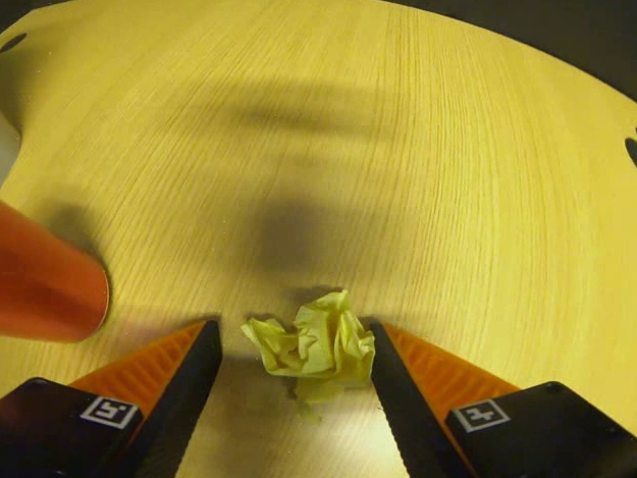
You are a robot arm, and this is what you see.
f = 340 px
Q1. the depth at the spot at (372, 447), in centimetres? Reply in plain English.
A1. The depth of the spot at (372, 447) is 13.8 centimetres.

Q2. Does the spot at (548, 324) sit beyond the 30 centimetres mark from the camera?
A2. No

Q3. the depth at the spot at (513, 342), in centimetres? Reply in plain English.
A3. From the lens, the spot at (513, 342) is about 16.2 centimetres away.

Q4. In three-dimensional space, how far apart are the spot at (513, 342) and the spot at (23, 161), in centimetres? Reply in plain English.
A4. The distance of the spot at (513, 342) from the spot at (23, 161) is about 37.6 centimetres.

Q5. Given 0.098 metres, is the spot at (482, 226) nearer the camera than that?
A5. No

